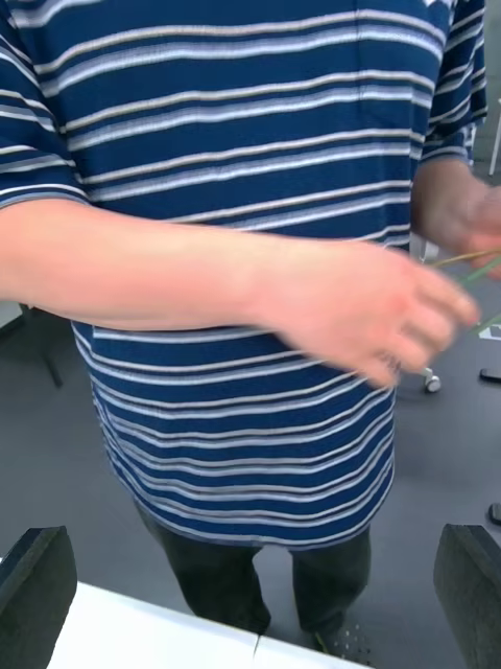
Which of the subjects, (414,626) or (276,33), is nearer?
(276,33)

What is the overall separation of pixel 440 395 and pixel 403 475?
0.465m

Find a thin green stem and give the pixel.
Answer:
[488,266]

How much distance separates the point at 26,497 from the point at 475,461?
5.307 ft

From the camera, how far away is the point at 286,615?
3.538ft

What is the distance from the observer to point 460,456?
1448 millimetres

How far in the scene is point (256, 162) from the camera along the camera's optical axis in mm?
274

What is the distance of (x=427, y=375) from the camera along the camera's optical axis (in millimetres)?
1767

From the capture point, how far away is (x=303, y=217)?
29.0cm

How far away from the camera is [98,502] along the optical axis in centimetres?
144.1

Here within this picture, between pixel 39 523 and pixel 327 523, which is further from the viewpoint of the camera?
pixel 39 523

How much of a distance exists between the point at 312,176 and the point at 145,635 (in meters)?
0.469

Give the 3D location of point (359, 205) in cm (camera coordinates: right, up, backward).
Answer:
(8.3, 9.4, -29.6)

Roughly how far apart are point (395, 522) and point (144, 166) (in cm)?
132.7

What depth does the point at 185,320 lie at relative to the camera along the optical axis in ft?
0.865

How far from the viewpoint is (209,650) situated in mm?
404

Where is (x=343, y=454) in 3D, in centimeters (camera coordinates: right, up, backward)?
(9.8, -11.7, -40.7)

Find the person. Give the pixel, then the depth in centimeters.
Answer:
[252,127], 26.6 centimeters

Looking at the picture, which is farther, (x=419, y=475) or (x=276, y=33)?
(x=419, y=475)
